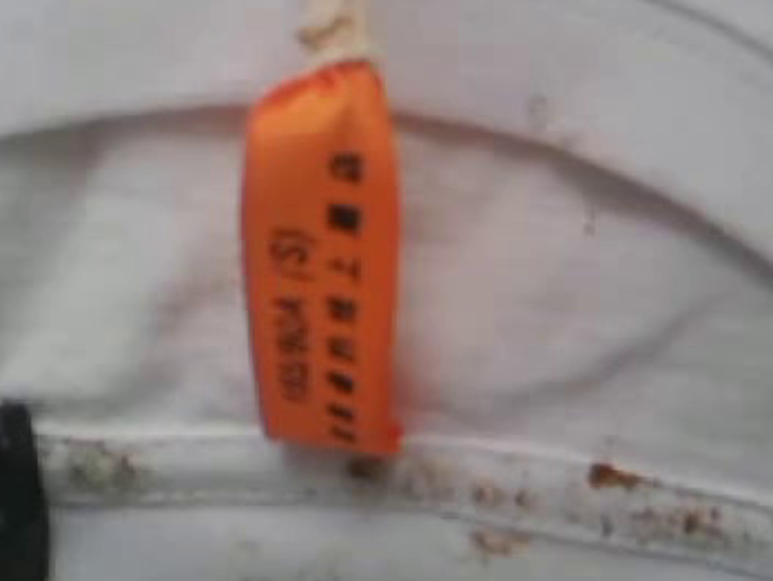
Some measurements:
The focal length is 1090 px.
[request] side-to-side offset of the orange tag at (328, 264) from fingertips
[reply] left 1.4 centimeters
